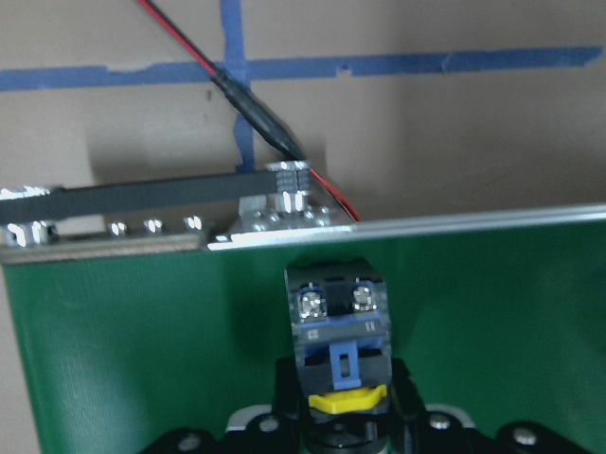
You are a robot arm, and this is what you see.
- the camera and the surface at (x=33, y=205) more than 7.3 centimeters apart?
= yes
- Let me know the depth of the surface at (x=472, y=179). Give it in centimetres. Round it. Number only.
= 23
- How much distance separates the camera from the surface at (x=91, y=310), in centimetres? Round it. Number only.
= 16
